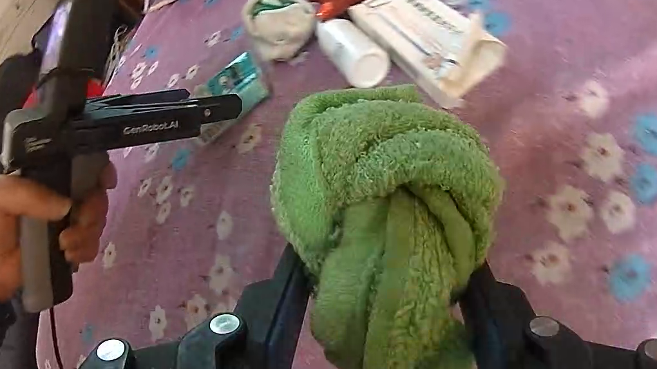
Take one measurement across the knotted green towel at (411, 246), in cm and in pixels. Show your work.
Physical size ~ 5.0 cm
Edge pixels: (312, 279), (494, 220)
Apparent size = sqrt((494 - 312)**2 + (279 - 220)**2) = 191 px
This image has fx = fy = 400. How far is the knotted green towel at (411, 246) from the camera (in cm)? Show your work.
Distance = focal length * physical size / apparent size = 400 * 5.0 / 191 = 10.5 cm
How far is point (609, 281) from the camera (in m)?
0.154
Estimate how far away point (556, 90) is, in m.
0.211
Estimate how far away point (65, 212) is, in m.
0.185
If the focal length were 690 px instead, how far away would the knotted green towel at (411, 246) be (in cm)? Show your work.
Distance = focal length * physical size / apparent size = 690 * 5.0 / 191 = 18.1 cm
